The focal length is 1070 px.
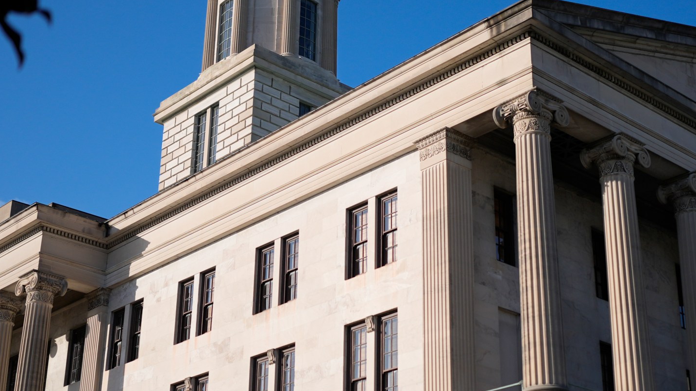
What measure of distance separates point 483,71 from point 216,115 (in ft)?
78.7

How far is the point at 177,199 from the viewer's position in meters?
37.9

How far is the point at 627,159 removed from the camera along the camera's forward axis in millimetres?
27939

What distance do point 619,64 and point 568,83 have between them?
2.09 metres

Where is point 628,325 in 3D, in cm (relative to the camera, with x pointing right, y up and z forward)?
(679, -314, 2582)

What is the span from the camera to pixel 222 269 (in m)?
35.3

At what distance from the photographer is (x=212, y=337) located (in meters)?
34.6

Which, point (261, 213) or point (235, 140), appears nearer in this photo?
point (261, 213)

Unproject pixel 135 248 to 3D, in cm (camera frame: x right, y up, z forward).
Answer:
(-776, -192, 3974)

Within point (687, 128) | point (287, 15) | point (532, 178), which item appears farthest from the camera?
point (287, 15)

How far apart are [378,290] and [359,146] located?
14.7ft

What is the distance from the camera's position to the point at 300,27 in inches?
2020

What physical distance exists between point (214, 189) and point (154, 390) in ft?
22.9

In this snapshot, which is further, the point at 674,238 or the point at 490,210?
the point at 674,238

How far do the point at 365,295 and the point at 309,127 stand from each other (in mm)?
6190

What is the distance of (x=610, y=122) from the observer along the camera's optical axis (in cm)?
2802

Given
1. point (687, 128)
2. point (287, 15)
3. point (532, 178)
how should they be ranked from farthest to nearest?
point (287, 15) → point (687, 128) → point (532, 178)

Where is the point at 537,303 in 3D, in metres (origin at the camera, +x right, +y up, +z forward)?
(4.34, -2.49, 24.53)

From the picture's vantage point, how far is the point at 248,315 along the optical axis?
3339 centimetres

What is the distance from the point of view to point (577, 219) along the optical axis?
31.4 meters

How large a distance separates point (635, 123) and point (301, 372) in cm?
1162

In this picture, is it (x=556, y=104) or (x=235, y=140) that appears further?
(x=235, y=140)

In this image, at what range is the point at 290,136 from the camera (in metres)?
33.7
